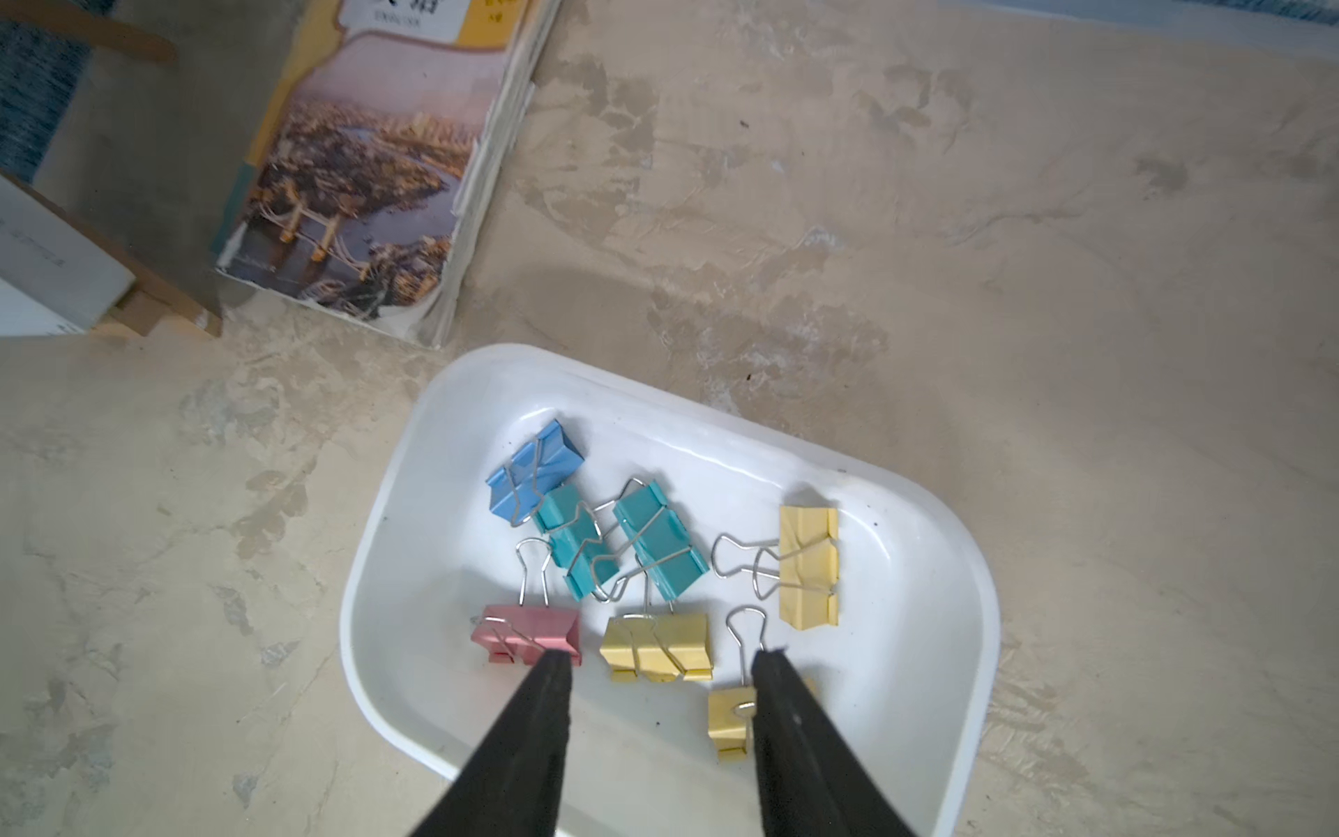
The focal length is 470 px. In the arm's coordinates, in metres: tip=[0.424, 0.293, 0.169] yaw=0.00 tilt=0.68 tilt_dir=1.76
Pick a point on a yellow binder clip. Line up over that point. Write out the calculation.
Yellow binder clip: pixel (657, 646)
Spot straight below the gripper: (709, 583)
Gap right in the picture ~ -0.024 m
Gap up in the picture ~ -0.025 m
Picture right, in the arm's axes = (cos(yaw), sin(yaw)) = (cos(0.00), sin(0.00)) = (1.000, 0.000)
Picture up, in the arm's axes = (-sin(yaw), cos(yaw)) = (0.000, 1.000)
Move = gap right * picture right + gap up * picture up = -0.024 * (1.000, 0.000) + (-0.025) * (0.000, 1.000) = (-0.024, -0.025) m
New position = tip + move = (0.424, 0.293) + (-0.024, -0.025) = (0.400, 0.268) m
Length of the move = sqrt((-0.024)**2 + (-0.025)**2) = 0.035 m
Lined up to begin with (within 0.02 m)? 0.035 >= 0.02, so no
